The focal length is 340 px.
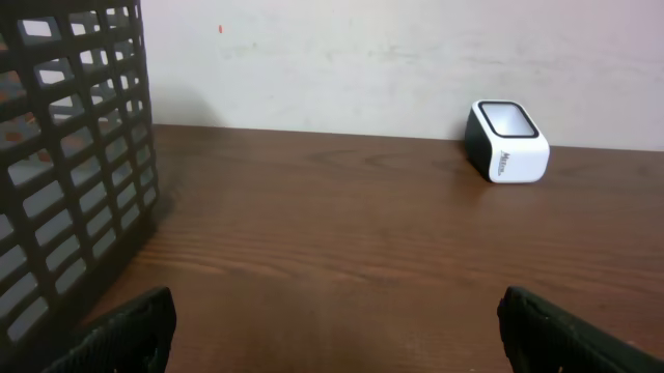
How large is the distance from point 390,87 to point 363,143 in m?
0.104

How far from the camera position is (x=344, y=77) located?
561mm

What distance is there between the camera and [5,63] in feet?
0.564

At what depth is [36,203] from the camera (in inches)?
8.05

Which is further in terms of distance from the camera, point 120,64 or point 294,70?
point 294,70

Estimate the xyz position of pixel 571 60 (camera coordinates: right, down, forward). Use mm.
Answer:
(382, -205, 538)

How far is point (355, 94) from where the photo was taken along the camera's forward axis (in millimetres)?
576

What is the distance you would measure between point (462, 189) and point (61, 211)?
1.439 feet

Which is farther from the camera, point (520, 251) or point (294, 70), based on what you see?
point (294, 70)

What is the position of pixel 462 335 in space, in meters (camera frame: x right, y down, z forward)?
(0.106, 0.123, 0.278)

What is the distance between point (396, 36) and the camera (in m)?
0.527

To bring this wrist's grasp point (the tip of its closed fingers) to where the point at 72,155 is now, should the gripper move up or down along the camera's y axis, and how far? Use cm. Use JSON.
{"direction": "up", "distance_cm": 5.5}

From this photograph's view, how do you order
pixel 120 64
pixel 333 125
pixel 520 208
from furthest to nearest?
pixel 333 125 → pixel 520 208 → pixel 120 64

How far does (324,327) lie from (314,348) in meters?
0.020

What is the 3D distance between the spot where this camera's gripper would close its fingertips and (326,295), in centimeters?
22.0

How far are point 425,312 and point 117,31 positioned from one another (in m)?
0.337

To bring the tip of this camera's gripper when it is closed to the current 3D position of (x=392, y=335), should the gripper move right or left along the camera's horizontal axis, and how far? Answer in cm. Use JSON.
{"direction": "right", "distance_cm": 4.8}

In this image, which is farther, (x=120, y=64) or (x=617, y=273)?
(x=617, y=273)

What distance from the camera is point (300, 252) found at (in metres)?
0.351

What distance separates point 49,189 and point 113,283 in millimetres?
129

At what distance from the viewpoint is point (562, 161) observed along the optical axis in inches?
21.99

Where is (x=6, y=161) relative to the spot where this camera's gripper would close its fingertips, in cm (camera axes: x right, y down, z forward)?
(-17.4, -4.8, 8.3)

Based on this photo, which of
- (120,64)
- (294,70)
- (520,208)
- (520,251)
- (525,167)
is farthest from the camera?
(294,70)

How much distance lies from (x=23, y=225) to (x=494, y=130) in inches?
19.96

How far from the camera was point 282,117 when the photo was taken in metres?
0.602

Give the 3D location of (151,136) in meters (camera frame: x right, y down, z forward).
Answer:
(-0.176, -0.049, 0.322)

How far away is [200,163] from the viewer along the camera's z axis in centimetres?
50.5
